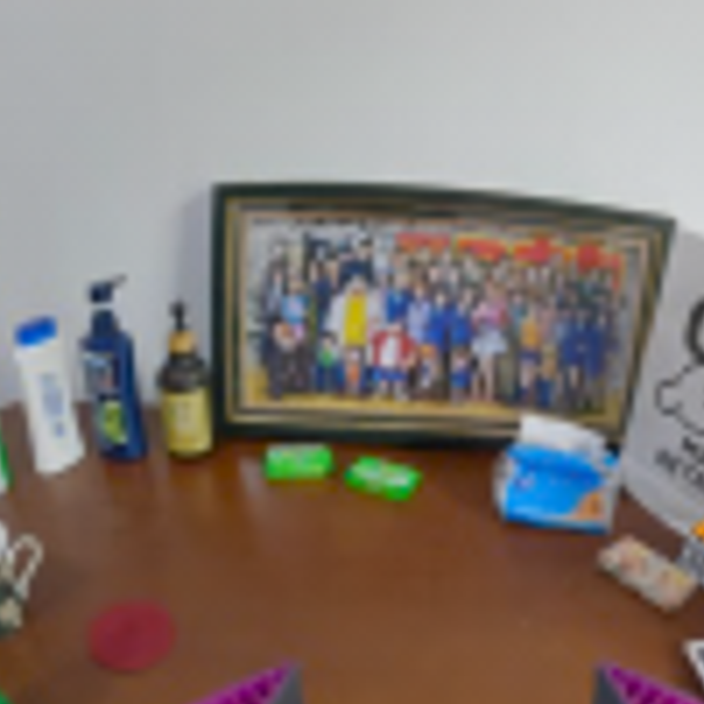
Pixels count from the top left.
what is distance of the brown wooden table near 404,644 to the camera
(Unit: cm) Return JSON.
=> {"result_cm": 51.8}
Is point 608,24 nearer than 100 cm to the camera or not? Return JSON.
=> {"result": true}
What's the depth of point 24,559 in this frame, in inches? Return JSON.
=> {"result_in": 24.1}
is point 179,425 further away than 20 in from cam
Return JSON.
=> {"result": true}
